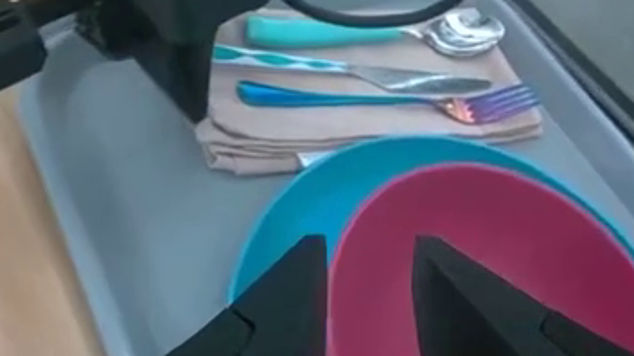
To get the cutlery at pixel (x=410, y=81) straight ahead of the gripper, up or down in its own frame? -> down
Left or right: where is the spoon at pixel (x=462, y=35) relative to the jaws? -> right
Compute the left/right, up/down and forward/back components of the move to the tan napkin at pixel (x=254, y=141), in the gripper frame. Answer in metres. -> left 0.047 metres, then down 0.055 metres, then forward 0.224 metres
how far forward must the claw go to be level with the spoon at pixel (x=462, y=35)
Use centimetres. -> about 34.3 centimetres
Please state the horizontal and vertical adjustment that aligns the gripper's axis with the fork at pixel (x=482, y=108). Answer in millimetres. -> right 104 millimetres, then down 56 millimetres
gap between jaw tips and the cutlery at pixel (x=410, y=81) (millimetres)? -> about 308 millimetres
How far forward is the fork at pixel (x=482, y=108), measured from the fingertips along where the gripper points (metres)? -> about 0.296 metres
